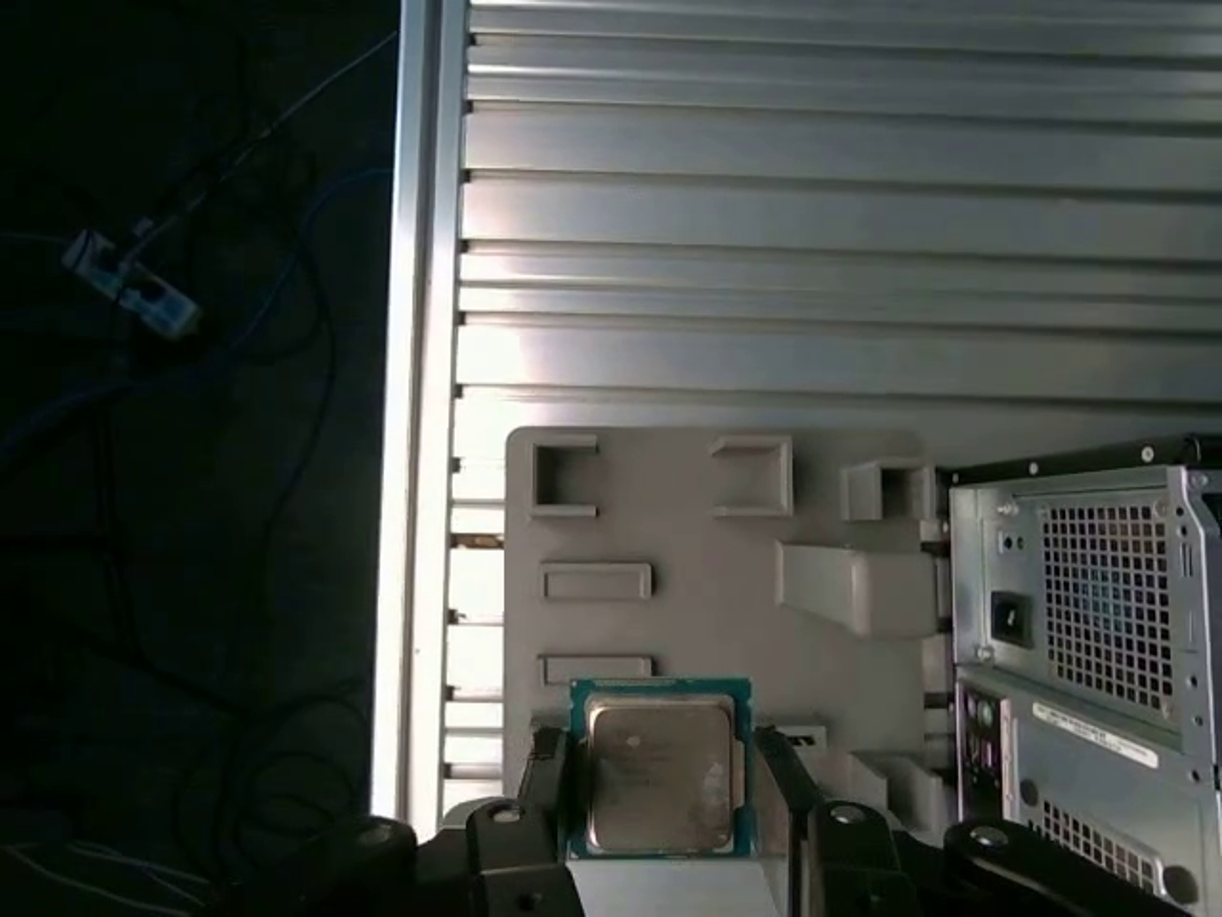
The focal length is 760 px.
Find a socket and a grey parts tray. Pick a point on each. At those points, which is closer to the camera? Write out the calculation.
Socket: at (163, 306), depth: about 122.9 cm
Grey parts tray: at (673, 553), depth: about 39.4 cm
Compare the depths: 39.4 < 122.9
Closer to the camera: grey parts tray
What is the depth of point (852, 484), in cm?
38.7
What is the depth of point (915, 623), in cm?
25.4
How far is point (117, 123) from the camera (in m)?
1.27
